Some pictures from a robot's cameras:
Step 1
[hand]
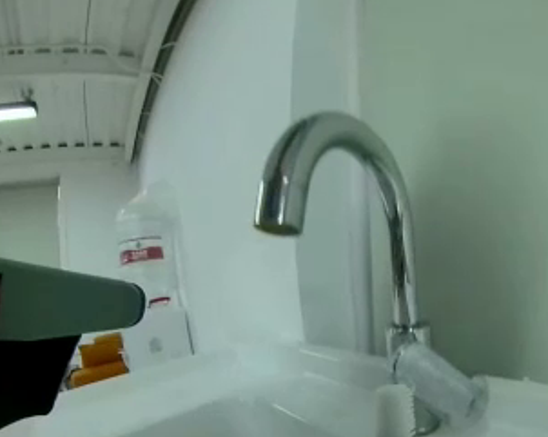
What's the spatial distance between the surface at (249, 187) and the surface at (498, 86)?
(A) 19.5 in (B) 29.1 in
A

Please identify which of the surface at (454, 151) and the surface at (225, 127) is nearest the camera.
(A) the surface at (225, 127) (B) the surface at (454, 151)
B

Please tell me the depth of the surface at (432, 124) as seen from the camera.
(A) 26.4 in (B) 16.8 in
B

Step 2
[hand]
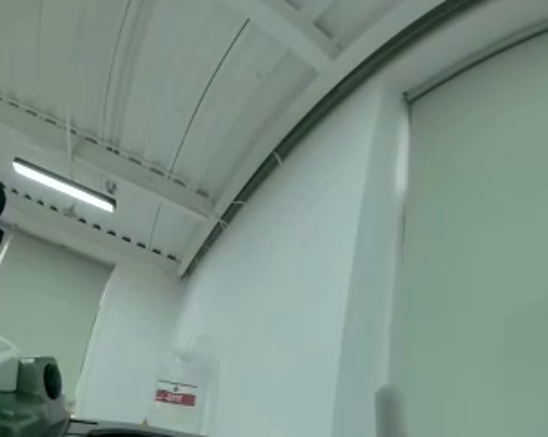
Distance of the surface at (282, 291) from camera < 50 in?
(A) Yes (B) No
A

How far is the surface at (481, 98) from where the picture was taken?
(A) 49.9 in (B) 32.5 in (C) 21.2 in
B

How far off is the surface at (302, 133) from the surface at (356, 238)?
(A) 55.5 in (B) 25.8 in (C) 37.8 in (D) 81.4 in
A

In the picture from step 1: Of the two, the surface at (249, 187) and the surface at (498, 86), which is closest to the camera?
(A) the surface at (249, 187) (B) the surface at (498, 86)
B

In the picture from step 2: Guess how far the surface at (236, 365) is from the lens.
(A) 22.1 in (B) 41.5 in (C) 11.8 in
B

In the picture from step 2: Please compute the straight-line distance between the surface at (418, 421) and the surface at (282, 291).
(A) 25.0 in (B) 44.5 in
A

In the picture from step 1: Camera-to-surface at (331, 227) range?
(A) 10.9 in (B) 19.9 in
B

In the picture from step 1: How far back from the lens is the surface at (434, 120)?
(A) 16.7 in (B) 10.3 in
A

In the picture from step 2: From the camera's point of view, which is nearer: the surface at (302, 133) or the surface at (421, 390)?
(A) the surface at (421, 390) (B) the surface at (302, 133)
A

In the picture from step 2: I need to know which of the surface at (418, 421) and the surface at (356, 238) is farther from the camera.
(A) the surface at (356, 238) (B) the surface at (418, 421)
A

